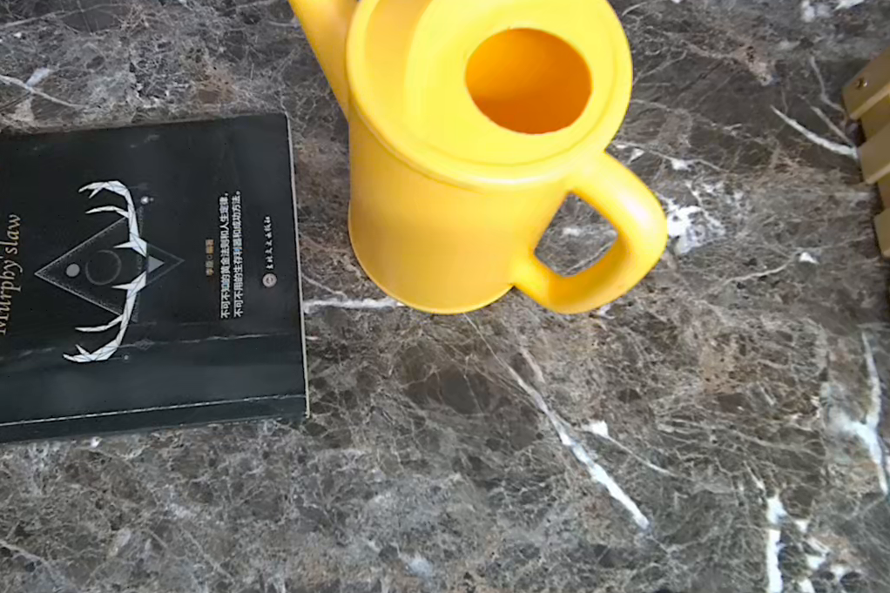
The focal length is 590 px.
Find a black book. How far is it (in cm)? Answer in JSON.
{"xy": [75, 293], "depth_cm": 27.3}
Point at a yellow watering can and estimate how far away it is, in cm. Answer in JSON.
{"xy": [475, 61], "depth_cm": 19.8}
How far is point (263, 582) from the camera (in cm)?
24.5
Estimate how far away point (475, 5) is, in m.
0.194
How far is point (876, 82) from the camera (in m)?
0.304
